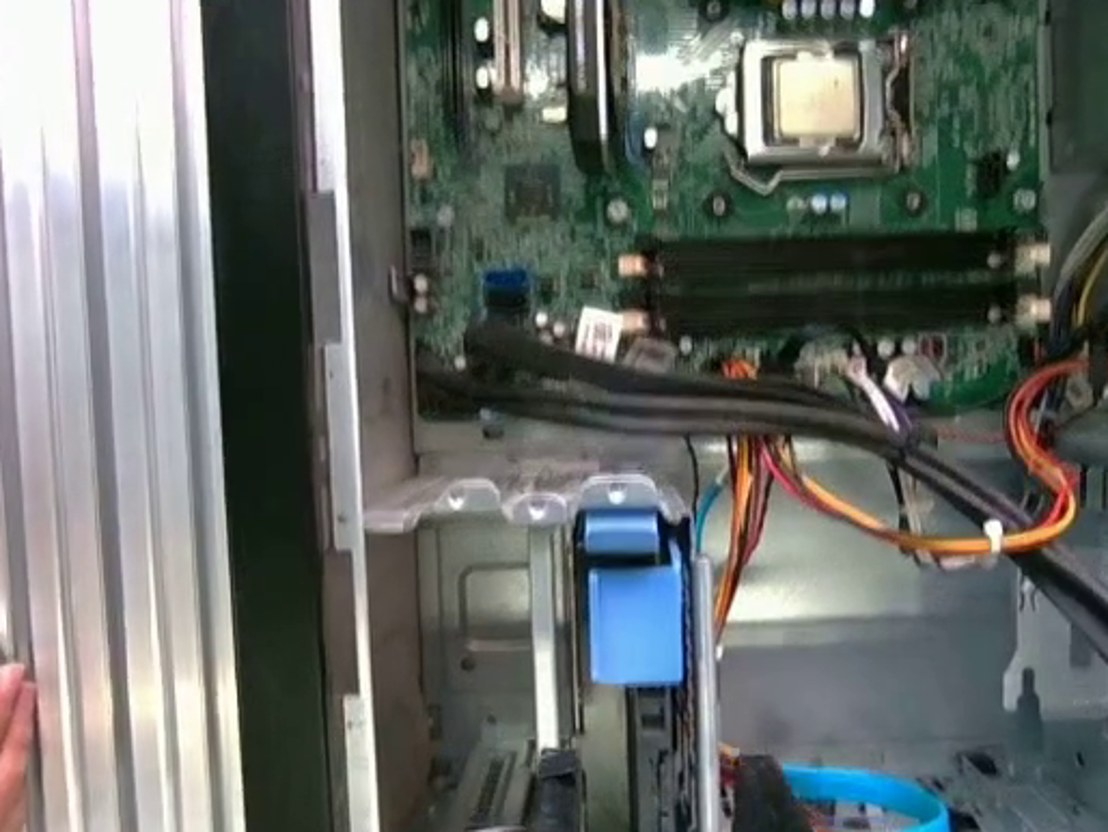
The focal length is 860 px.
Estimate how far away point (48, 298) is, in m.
0.35
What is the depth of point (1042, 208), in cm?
33.3
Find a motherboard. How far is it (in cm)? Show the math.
Location: (703, 141)
Opposite edges: (406, 165), (1040, 165)
Size in the image = 1040 - 406 = 634 px
True size ≈ 24.4 cm
Distance from the camera = focal length · true size / size in the image = 860 · 24.4 / 634 = 33.1 cm
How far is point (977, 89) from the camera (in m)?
0.33
